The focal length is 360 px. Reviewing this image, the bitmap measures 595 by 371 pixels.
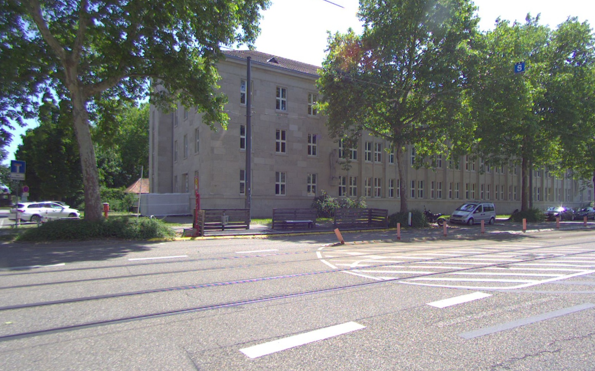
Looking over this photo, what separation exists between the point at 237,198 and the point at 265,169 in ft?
11.3

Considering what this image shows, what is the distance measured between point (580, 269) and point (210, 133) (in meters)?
24.6

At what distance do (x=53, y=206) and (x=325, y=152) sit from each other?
22263 millimetres

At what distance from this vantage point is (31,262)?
8.53 m

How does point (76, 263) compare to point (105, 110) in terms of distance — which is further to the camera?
point (105, 110)

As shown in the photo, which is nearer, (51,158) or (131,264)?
(131,264)

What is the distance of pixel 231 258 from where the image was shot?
29.7 feet

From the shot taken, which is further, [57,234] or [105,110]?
[105,110]

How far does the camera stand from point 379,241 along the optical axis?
1340 cm

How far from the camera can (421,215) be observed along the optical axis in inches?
1008

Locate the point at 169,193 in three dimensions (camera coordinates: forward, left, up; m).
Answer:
(31.43, 11.02, -0.70)

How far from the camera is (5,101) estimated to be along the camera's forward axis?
1848 cm

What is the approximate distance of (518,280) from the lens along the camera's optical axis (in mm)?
6649

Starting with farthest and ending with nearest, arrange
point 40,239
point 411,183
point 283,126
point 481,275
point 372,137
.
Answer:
point 411,183 > point 372,137 > point 283,126 > point 40,239 > point 481,275

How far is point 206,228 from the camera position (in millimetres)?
18190

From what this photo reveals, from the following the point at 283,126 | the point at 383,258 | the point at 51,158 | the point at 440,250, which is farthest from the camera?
the point at 51,158

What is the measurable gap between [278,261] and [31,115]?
13986 mm

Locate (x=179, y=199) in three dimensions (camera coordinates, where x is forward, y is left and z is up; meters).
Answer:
(31.85, 10.32, -1.15)

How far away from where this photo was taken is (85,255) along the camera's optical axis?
9.70 metres

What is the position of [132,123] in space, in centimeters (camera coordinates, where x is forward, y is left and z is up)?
(6599, 2976, 1079)

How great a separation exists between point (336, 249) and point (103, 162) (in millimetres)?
58365

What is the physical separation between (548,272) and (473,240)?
653cm

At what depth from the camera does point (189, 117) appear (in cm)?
3234
